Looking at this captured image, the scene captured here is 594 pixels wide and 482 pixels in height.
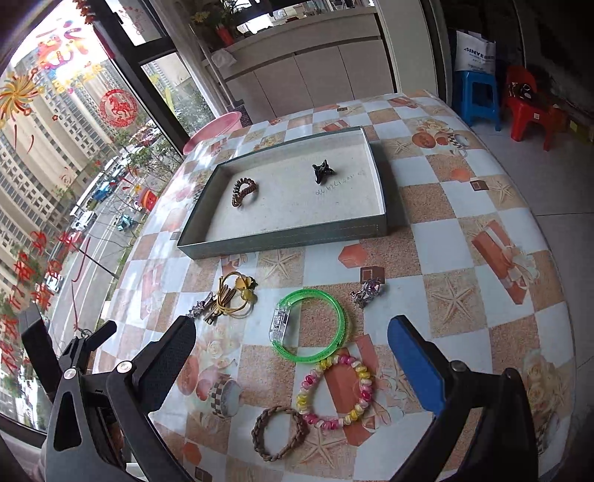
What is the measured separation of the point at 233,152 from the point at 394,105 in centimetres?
40.4

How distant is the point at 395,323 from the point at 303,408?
13.1cm

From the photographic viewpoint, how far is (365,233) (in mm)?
241

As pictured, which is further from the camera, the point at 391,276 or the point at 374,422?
the point at 391,276

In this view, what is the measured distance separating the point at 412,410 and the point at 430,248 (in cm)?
16.4

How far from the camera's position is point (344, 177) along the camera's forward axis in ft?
1.037

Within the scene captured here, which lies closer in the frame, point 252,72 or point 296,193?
point 296,193

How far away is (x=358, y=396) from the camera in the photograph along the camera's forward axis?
0.164 m

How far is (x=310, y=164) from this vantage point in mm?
363

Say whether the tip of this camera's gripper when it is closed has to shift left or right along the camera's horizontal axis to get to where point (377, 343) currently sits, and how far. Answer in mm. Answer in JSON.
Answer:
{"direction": "right", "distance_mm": 78}

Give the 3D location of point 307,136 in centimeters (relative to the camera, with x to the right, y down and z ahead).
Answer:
(2.8, -20.3, 36.2)

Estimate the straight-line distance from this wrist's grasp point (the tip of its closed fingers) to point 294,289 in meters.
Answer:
0.119

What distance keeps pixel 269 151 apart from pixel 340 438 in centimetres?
43.6

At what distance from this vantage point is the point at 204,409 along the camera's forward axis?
0.653 feet

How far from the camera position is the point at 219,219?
1.211 feet

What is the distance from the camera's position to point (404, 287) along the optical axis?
20.4 cm

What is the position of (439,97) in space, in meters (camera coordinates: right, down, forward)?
(0.945, -0.997, 0.967)

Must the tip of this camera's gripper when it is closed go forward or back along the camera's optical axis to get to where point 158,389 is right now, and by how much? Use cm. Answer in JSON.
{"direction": "back", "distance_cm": 6.4}

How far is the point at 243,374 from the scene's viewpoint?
212 millimetres

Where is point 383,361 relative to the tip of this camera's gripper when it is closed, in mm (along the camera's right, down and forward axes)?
(81, 59, 45)

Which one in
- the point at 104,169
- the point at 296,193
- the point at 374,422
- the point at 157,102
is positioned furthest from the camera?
the point at 157,102

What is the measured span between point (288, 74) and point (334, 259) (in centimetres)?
148.2

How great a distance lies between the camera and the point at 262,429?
0.555 ft

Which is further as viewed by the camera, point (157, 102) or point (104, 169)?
point (157, 102)

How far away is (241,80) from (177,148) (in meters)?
0.641

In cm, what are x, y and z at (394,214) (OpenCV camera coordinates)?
(12.5, -4.7, 25.4)

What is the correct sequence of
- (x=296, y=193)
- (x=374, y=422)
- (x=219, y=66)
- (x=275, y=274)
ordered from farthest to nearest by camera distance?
1. (x=219, y=66)
2. (x=296, y=193)
3. (x=275, y=274)
4. (x=374, y=422)
